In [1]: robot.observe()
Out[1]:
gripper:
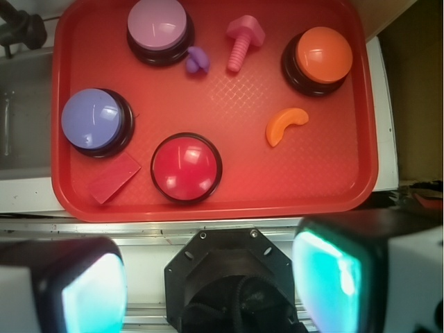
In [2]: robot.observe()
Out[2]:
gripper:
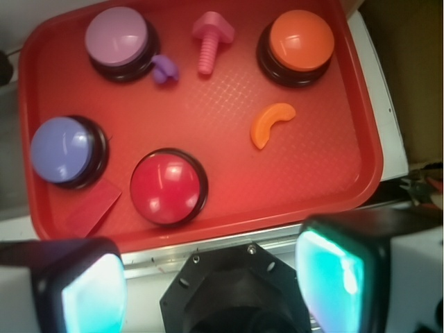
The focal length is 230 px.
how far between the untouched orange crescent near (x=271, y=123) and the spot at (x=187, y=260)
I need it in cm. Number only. 17.7
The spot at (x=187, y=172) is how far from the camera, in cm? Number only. 23.1
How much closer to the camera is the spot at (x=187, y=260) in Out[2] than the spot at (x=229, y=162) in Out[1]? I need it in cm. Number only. 4.7
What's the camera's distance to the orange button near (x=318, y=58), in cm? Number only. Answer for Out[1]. 26.6
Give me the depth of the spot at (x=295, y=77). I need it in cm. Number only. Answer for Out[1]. 28.4
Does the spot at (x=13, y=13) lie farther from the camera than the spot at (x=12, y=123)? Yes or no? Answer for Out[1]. no
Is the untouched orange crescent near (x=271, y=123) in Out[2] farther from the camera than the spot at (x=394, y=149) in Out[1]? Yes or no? no
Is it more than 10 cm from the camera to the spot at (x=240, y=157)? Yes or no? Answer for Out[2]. yes
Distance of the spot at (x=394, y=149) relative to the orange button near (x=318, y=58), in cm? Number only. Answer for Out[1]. 16.7
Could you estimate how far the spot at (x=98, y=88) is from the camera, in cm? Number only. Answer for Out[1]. 29.1
